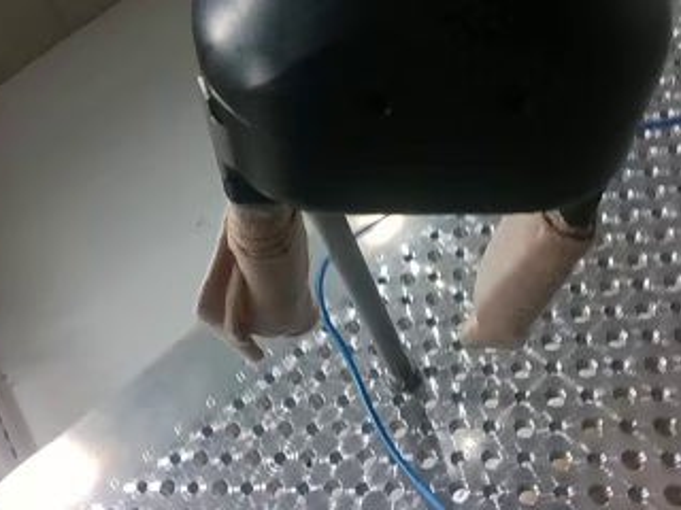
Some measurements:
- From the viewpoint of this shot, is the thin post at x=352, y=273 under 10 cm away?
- nope
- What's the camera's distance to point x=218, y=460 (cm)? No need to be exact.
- 32 cm
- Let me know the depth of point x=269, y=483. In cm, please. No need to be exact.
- 30 cm
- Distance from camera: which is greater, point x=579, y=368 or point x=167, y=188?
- point x=167, y=188
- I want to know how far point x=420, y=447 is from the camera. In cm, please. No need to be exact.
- 29 cm
